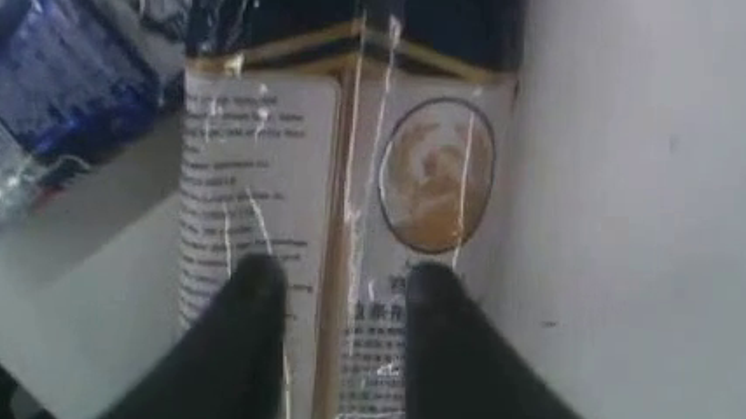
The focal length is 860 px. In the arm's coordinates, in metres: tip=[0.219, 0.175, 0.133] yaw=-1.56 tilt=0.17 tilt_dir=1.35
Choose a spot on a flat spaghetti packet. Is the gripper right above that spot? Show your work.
Flat spaghetti packet: pixel (352, 135)
Going straight down, the gripper lands at: (403, 111)
Offset right in the image ≈ -0.012 m
Offset up in the image ≈ -0.007 m
Image right, in the arm's axes = (cos(yaw), sin(yaw)) = (cos(-1.56), sin(-1.56)) = (0.011, -1.000)
Image up, in the arm's axes = (-sin(yaw), cos(yaw)) = (1.000, 0.011)
Move = offset right * image right + offset up * image up = -0.012 * (0.011, -1.000) + (-0.007) * (1.000, 0.011) = (-0.007, 0.012) m
Goal = tip + move = (0.219, 0.175) + (-0.007, 0.012) = (0.212, 0.187) m
Length of the move = sqrt((-0.007)^2 + 0.012^2) = 0.014 m
Lined up (within 0.02 m)? 0.014 < 0.02, so yes
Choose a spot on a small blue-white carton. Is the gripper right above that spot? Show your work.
Small blue-white carton: pixel (9, 109)
Going straight down, the gripper lands at: (403, 111)
Offset right in the image ≈ -0.089 m
Offset up in the image ≈ 0.000 m
Image right, in the arm's axes = (cos(yaw), sin(yaw)) = (cos(-1.56), sin(-1.56)) = (0.011, -1.000)
Image up, in the arm's axes = (-sin(yaw), cos(yaw)) = (1.000, 0.011)
Move = offset right * image right + offset up * image up = -0.089 * (0.011, -1.000) + 0.000 * (1.000, 0.011) = (-0.001, 0.089) m
Goal = tip + move = (0.219, 0.175) + (-0.001, 0.089) = (0.218, 0.264) m
Length of the move = sqrt((-0.001)^2 + 0.089^2) = 0.089 m
Lined up (within 0.02 m)? 0.089 >= 0.02, so no
